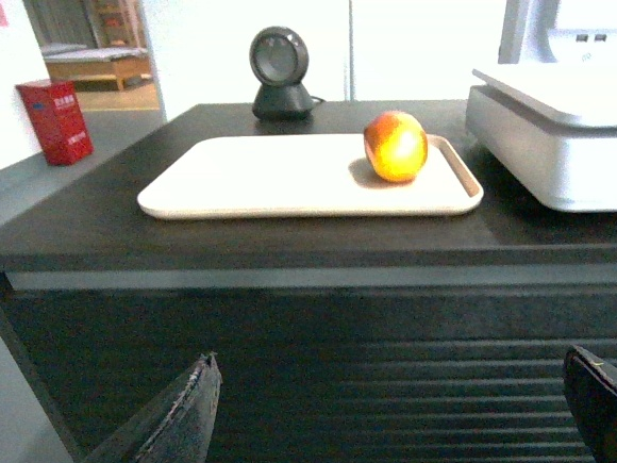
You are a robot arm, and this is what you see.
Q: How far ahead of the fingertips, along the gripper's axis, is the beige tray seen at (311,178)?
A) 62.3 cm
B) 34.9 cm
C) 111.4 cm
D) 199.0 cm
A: B
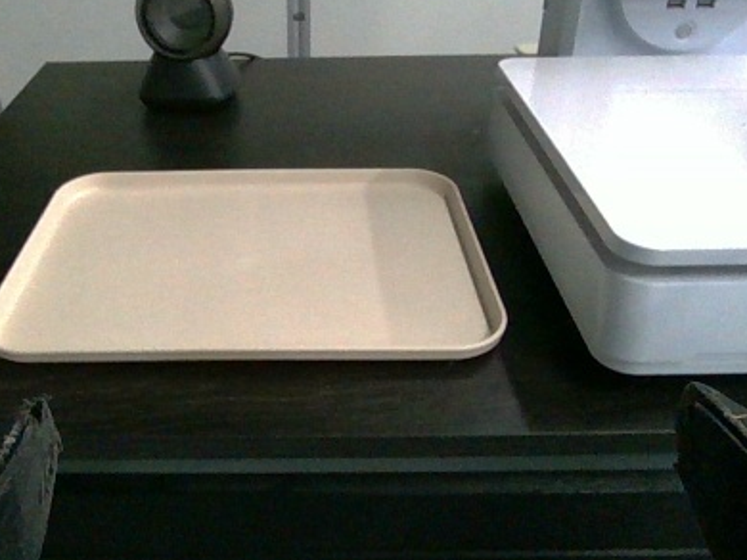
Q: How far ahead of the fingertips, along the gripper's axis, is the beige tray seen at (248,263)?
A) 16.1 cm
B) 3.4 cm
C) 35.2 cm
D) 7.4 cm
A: C
